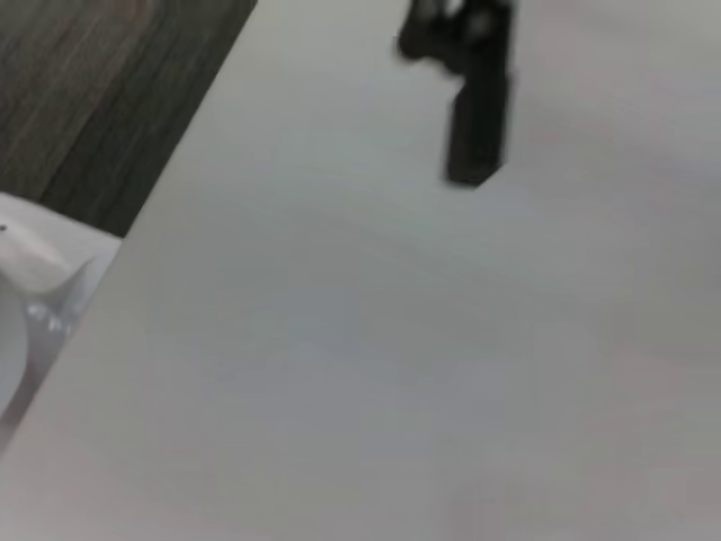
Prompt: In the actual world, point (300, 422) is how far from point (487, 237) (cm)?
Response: about 9.2 centimeters

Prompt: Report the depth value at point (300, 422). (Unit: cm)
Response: about 21.8 centimeters

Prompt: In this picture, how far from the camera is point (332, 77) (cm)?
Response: about 26.4 centimeters

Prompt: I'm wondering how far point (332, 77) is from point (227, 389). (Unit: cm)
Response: about 12.5 centimeters

